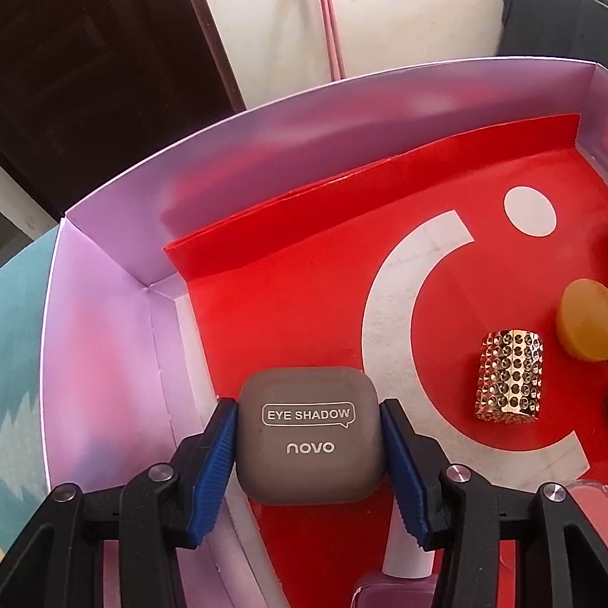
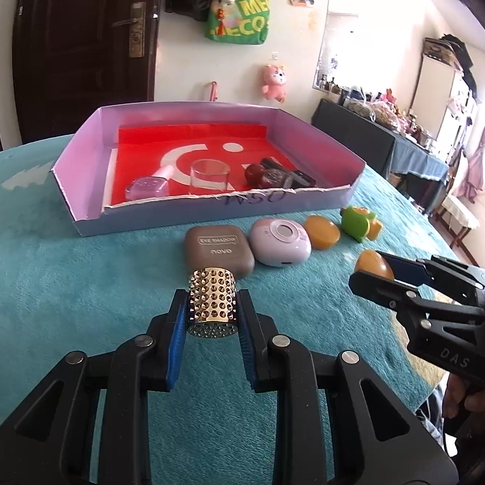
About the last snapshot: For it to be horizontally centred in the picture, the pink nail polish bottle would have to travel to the right.
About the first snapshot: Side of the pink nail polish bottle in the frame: right.
